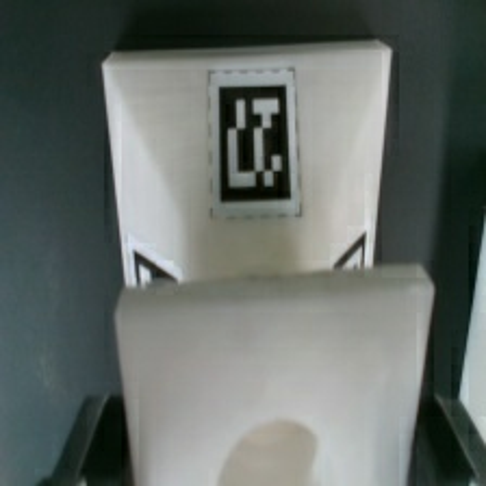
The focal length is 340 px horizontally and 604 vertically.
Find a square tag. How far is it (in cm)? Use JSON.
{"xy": [254, 126], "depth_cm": 10.8}
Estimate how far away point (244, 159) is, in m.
0.108
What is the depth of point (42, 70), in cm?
10.9
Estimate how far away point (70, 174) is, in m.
0.118
